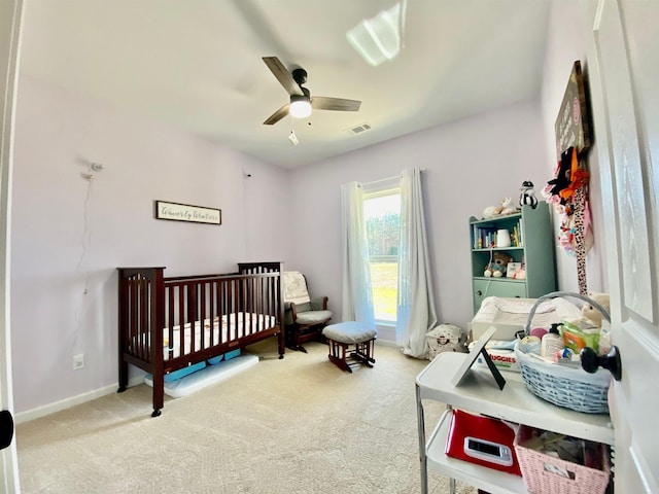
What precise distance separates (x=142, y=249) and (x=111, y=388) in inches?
49.9

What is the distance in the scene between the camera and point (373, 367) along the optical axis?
9.05ft

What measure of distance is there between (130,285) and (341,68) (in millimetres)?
2569

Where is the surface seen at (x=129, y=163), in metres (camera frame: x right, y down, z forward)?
(-1.94, -0.81, 2.59)

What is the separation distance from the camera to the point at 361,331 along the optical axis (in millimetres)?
2766

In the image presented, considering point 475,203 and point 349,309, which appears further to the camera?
point 349,309

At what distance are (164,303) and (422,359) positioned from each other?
262 centimetres

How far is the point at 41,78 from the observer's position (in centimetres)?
210

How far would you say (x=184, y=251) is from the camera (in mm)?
3014

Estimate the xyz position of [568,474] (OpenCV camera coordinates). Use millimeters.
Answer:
(654, 623, 732)

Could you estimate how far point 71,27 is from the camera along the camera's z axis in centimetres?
167

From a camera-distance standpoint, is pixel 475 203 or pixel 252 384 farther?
pixel 475 203

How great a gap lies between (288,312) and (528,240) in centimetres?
261

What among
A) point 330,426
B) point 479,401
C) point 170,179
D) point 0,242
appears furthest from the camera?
point 170,179

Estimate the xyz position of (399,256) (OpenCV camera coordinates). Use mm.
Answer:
(860, 121, 3314)

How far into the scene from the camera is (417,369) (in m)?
2.68

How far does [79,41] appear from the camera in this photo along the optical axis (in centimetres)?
178

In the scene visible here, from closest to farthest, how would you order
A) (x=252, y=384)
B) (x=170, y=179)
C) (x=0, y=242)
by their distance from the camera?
1. (x=0, y=242)
2. (x=252, y=384)
3. (x=170, y=179)

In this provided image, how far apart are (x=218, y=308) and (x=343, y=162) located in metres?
2.59

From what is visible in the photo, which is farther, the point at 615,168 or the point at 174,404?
the point at 174,404

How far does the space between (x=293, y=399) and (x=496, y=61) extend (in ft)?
10.2

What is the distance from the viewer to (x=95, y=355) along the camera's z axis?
7.61 ft

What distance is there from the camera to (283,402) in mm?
2096
